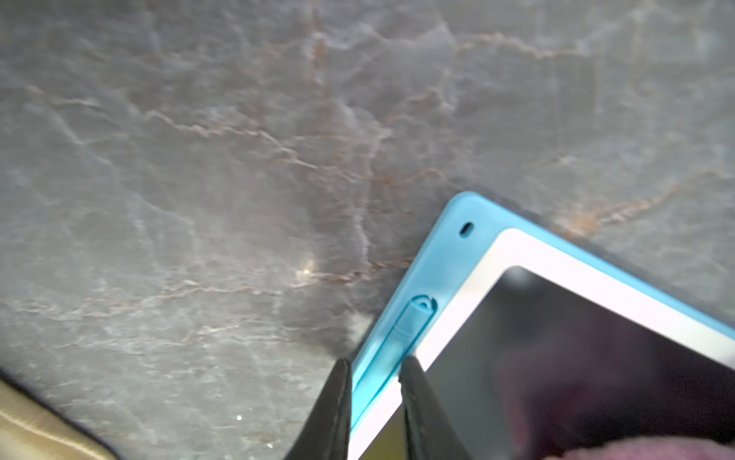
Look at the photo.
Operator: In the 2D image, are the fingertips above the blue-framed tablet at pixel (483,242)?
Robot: No.
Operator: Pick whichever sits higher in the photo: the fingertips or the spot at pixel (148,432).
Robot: The fingertips are higher in the photo.
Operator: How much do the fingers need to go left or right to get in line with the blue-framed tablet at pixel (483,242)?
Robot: Roughly 0.034 m right.
